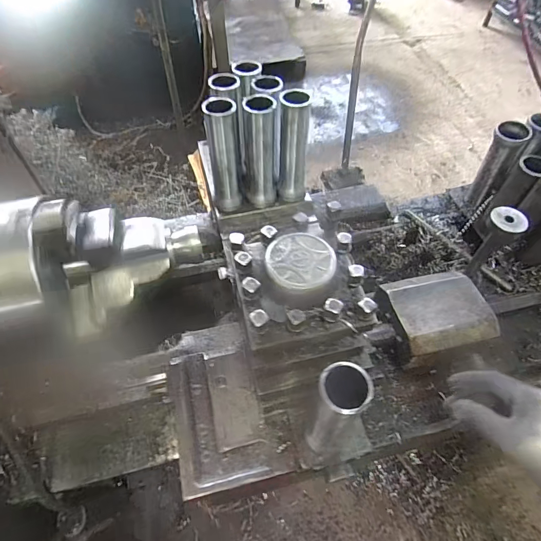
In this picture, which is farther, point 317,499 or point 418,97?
point 418,97

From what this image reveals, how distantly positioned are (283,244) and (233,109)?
0.824ft

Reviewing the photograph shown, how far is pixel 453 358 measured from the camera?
59.1 cm

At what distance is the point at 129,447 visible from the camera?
0.606m

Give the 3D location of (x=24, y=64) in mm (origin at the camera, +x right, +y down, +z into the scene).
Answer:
(-1325, -1112, 2031)

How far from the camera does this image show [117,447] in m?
0.602

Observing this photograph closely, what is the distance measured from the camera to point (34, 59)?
78.81 inches

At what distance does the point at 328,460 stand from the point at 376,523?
0.929 metres

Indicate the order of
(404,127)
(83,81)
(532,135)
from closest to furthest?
(532,135), (83,81), (404,127)

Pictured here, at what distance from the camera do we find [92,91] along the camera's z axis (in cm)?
215.8

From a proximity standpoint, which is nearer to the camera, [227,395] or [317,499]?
[227,395]

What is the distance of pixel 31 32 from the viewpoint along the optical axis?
1.928m

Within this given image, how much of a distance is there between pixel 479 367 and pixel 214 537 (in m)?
1.017

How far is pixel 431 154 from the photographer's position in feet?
6.853

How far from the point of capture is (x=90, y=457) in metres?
0.595

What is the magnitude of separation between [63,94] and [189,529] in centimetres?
224.7

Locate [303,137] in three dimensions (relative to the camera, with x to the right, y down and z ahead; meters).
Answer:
(0.055, -0.222, 0.628)

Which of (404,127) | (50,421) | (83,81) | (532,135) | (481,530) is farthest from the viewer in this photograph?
(404,127)

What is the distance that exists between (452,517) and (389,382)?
3.188ft

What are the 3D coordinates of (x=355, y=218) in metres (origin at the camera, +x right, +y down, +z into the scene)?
(0.174, -0.107, 0.772)

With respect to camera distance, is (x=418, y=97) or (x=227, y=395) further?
(x=418, y=97)

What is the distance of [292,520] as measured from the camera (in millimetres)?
1210

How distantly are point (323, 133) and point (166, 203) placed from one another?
1166mm
